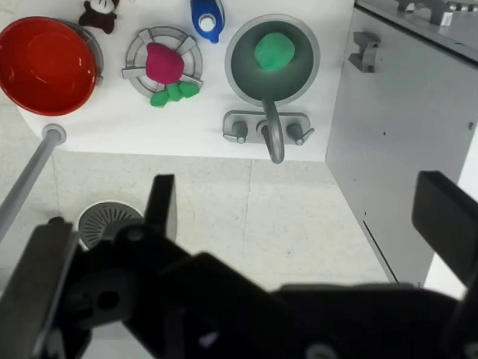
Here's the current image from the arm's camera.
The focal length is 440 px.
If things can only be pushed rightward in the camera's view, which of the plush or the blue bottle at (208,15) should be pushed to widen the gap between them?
the blue bottle
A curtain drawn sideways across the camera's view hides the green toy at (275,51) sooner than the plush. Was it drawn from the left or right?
right
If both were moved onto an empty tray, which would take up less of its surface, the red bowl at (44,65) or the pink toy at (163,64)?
the pink toy
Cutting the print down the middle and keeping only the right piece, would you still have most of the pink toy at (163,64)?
no
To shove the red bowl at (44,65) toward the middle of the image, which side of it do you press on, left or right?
left
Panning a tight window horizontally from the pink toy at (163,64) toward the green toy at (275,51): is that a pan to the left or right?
right
